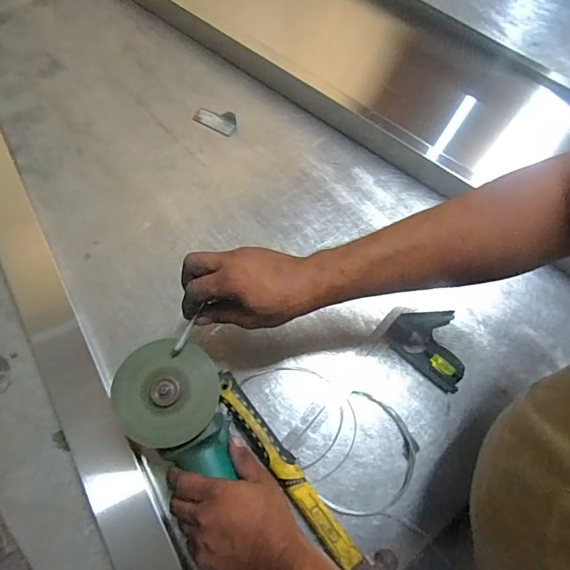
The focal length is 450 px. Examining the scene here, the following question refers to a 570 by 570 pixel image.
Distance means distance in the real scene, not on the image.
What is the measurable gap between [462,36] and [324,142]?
0.988ft

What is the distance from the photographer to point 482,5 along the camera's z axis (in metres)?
0.755

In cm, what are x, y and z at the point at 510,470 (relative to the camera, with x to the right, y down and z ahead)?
(16.5, 13.5, 32.6)

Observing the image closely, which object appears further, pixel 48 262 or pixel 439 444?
pixel 48 262

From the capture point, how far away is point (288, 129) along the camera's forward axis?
2.185ft

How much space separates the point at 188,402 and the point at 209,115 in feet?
1.409

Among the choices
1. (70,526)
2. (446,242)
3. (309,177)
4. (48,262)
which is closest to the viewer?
(446,242)

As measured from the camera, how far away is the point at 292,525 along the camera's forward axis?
40.9 centimetres

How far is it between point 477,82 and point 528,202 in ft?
1.502

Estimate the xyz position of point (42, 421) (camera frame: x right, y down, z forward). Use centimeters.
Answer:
(-27.5, 15.5, 51.6)

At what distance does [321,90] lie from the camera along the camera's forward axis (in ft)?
2.072

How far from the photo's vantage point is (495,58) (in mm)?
706

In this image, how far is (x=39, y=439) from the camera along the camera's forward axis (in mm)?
509

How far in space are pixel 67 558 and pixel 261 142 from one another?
1.845 feet

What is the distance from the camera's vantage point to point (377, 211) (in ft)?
2.027

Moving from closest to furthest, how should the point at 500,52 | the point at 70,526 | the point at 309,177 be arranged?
the point at 70,526 < the point at 309,177 < the point at 500,52

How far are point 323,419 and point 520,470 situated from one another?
9.59 inches

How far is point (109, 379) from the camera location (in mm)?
522

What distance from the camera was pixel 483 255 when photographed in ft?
1.244

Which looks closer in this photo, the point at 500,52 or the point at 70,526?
the point at 70,526

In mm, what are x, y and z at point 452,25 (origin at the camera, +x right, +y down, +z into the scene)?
(270, -417, 714)

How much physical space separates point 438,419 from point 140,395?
0.334 m

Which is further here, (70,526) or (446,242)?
(70,526)
